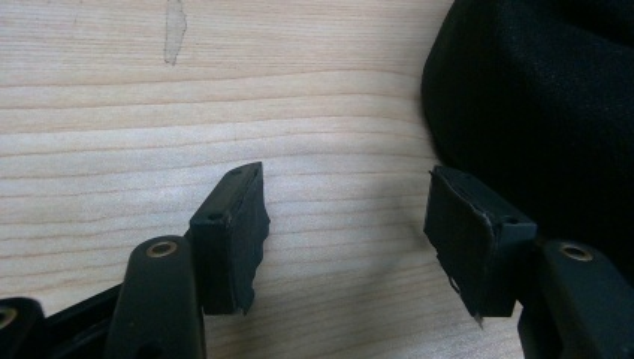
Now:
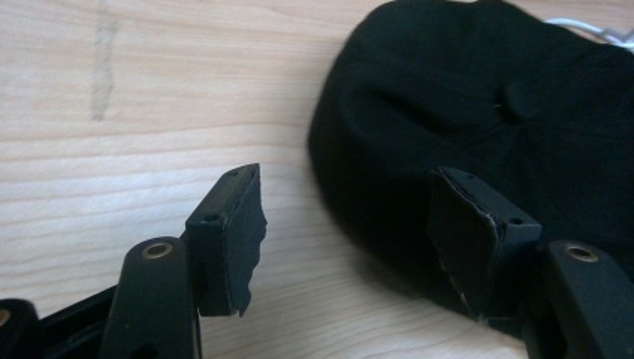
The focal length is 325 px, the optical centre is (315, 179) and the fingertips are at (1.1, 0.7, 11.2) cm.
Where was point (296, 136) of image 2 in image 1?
[402, 85]
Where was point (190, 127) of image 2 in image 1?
[275, 73]
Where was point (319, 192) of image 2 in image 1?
[433, 154]
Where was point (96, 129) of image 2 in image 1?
[168, 74]
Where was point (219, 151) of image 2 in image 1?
[309, 101]
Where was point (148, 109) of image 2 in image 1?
[226, 53]
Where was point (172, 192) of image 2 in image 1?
[255, 146]
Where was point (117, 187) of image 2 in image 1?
[192, 140]
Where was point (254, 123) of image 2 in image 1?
[351, 69]
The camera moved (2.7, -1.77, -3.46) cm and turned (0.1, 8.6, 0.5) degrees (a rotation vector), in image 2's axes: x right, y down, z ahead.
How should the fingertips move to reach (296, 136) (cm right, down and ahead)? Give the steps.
Match in image 1: (402, 85)
Lens distortion: small
Without the rotation = (402, 85) rotated by (-0.1, -8.6, -0.5) degrees = (351, 88)
Parallax in x = 351 - 296 = 55 px
Pixels from centre = 351 - 315 = 36 px
Depth = (focal length * move right - pixels from centre * move ahead) / parallax = (325 * 2.7 - 36 * (-3.46)) / 55 = (877.5 - (-124.56)) / 55 = 1002.06 / 55 = 18.2 cm
Right of the camera = (x - centre x) * depth / focal length = (296 - 315) * 18.2 / 325 = -1.1 cm
Down from the camera = (y - centre y) * depth / focal length = (136 - 179) * 18.2 / 325 = -2.4 cm
From the fingertips = (right, down, depth) - fingertips = (-1.1, -2.4, 18.2) - (1.1, 0.7, 11.2) = (-2.2, -3.1, 7.0) cm
Would the fingertips close on that exact spot? no
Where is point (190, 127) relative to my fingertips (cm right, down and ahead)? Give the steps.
Match in image 1: (275, 73)
Lens distortion: small
Without the rotation = (275, 73) rotated by (-0.1, -8.6, -0.5) degrees = (223, 71)
Parallax in y = 71 - 127 = -56 px
Pixels from centre = 71 - 179 = -108 px
Depth = (focal length * move down - pixels from centre * move ahead) / parallax = (325 * (-1.77) - (-108) * (-3.46)) / (-56) = (-575.25 - 373.68) / (-56) = -948.93 / (-56) = 16.9 cm
Right of the camera = (x - centre x) * depth / focal length = (190 - 315) * 16.9 / 325 = -6.5 cm
Down from the camera = (y - centre y) * depth / focal length = (127 - 179) * 16.9 / 325 = -2.7 cm
From the fingertips = (right, down, depth) - fingertips = (-6.5, -2.7, 16.9) - (1.1, 0.7, 11.2) = (-7.6, -3.4, 5.7) cm
Would the fingertips close on that exact spot? no
